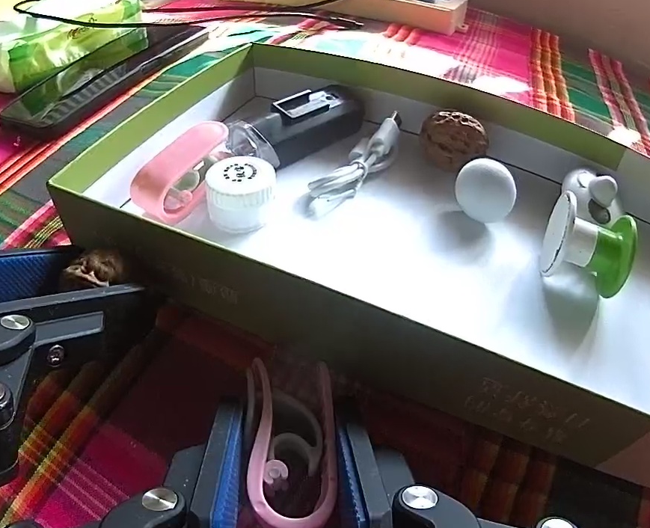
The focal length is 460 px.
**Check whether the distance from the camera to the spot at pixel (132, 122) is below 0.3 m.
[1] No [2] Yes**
[2]

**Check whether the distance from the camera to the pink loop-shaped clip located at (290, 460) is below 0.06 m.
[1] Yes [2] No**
[2]

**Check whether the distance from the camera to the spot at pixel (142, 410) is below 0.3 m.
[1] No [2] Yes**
[2]

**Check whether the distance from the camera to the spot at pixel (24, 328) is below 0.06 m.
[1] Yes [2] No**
[2]

